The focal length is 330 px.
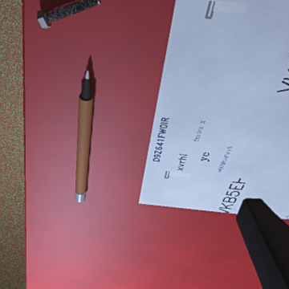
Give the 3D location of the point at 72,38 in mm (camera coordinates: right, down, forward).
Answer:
(-43, -63, 197)

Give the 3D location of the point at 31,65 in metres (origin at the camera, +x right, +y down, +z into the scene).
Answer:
(-0.073, -0.051, 0.210)

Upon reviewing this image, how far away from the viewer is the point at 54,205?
0.32 metres

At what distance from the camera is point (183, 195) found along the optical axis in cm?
30.4

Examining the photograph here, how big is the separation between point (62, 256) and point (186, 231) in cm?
16.1

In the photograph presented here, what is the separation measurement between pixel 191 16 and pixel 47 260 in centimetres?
34.6

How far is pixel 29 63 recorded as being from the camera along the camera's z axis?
0.21 m

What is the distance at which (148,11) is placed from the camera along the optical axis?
0.18 meters

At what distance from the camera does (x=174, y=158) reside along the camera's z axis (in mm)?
270

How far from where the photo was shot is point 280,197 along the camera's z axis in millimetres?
302

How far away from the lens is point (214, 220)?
0.33 metres

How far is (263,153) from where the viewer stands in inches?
10.35

